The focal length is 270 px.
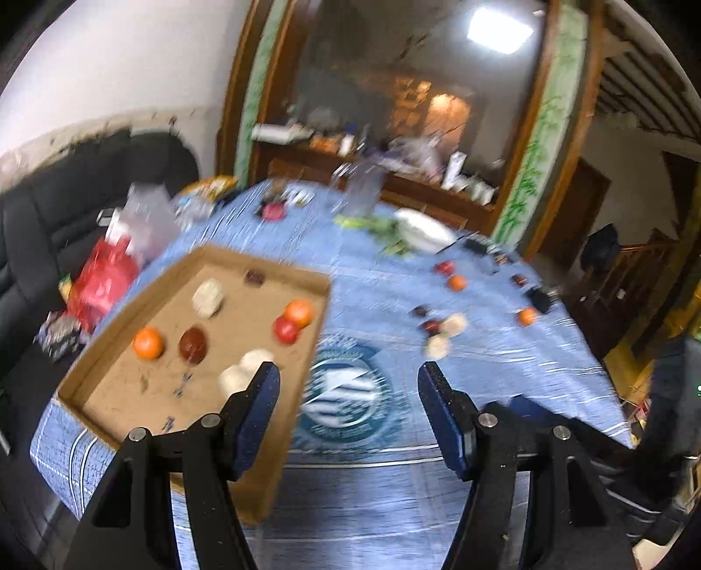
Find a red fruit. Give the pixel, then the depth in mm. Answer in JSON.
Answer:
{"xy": [286, 330], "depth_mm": 283}

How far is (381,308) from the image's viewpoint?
39.5 cm

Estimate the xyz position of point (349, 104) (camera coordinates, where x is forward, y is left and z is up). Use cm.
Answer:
(110.1, -0.2, 95.5)

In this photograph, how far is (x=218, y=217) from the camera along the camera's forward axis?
479 mm

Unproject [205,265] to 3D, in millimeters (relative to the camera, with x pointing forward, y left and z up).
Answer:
(361, 215, 44)

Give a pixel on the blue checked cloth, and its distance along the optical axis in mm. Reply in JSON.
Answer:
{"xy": [482, 386], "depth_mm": 315}

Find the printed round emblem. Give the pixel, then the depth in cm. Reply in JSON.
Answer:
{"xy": [346, 395], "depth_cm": 26.4}

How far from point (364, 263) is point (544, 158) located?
3.907 feet

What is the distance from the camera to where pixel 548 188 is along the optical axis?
0.96m

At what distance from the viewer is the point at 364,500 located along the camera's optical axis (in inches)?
6.97

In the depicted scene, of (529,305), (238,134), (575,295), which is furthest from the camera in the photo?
(575,295)

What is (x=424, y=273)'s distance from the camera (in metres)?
0.51

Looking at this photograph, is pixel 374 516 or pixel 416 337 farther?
pixel 416 337

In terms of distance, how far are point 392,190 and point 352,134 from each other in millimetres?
365

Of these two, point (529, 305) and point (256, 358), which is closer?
point (256, 358)

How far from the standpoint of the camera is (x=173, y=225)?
69.5cm

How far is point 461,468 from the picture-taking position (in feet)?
0.21

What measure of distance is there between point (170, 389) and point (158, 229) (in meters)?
0.64

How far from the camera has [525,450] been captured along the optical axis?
0.194 feet

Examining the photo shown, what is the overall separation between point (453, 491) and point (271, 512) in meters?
0.17
